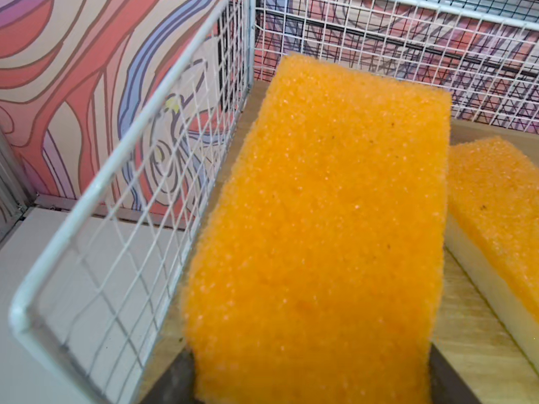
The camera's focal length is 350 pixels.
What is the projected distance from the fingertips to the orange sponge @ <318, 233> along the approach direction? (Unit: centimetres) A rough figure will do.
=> About 1 cm.
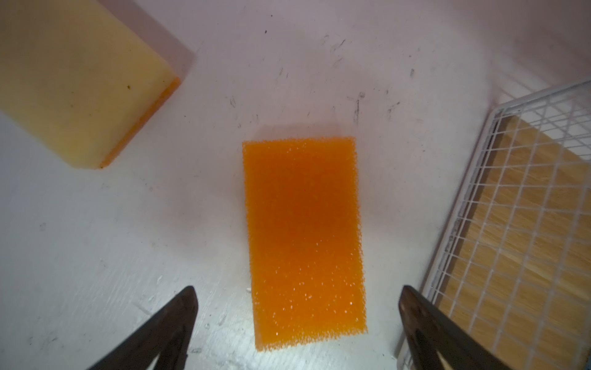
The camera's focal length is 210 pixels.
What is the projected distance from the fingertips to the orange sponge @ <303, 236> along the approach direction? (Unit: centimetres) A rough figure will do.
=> About 4 cm.
